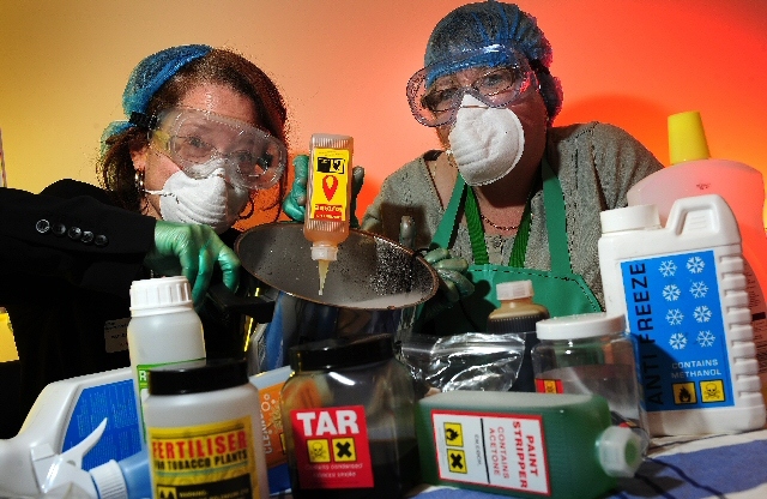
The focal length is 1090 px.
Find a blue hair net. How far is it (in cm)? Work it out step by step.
Position in the image: (151, 82)
Opposite edges: (101, 148), (194, 44)
Apparent size = √((194 - 101)² + (148 - 44)²) = 140 px
Real size ≈ 18.3 cm
Depth = focal length · real size / apparent size = 1090 · 18.3 / 140 = 142.5 cm
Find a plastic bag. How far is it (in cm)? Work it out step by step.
Position in the image: (464, 360)
Opposite edges: (400, 359), (521, 361)
Apparent size = √((521 - 400)² + (361 - 359)²) = 121 px
Real size ≈ 12.1 cm
Depth = focal length · real size / apparent size = 1090 · 12.1 / 121 = 109.0 cm
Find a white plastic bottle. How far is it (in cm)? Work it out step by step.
Position in the image: (162, 328)
Opposite edges: (142, 416), (171, 277)
Apparent size = √((171 - 142)² + (416 - 277)²) = 142 px
Real size ≈ 12.4 cm
Depth = focal length · real size / apparent size = 1090 · 12.4 / 142 = 95.2 cm
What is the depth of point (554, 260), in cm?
143.2
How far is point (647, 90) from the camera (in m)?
1.708
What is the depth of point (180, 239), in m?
1.116
